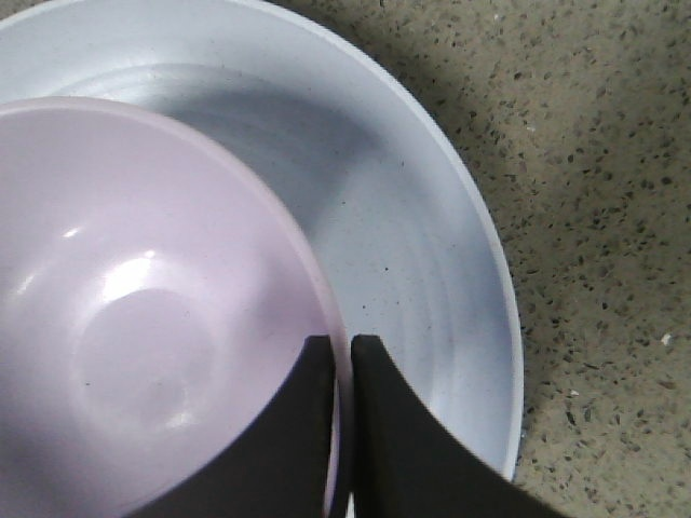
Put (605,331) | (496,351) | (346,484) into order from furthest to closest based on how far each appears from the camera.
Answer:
(605,331)
(496,351)
(346,484)

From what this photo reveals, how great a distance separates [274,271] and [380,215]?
4.1cm

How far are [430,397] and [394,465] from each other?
85 millimetres

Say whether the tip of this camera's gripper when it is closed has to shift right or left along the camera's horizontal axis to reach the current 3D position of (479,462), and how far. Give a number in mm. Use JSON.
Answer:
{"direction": "right", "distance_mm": 18}

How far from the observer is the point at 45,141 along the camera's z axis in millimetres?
126

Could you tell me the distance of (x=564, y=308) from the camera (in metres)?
0.16

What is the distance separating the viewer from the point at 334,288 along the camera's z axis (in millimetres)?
165

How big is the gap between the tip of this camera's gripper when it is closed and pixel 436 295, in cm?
4.4

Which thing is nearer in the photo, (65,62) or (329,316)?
(329,316)

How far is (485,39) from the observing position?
17.4cm

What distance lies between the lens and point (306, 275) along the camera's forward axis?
11.3 cm

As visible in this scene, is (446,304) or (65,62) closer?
(446,304)

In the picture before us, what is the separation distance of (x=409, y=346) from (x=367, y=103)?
0.07 meters

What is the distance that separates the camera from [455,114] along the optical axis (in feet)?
0.56

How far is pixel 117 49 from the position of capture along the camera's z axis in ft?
0.57

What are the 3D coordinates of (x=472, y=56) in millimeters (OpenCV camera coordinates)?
(40, -60, 173)

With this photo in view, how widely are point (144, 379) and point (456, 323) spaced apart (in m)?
0.09

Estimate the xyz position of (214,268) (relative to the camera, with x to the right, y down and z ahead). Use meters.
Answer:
(-0.038, 0.007, 0.153)

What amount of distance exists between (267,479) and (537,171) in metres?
0.13

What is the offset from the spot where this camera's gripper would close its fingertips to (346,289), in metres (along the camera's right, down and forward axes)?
(0.000, -0.015, 0.045)

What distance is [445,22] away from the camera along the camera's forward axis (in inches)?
6.91

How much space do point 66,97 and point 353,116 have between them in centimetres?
7.6

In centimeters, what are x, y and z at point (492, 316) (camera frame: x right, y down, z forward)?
(3.8, 1.9, 13.9)

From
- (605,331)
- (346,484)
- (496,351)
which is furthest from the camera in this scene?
(605,331)

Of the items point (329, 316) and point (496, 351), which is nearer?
point (329, 316)

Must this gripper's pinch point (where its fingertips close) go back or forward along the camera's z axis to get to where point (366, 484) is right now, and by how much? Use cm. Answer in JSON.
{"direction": "back", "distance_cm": 3.6}

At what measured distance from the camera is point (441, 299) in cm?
15.2
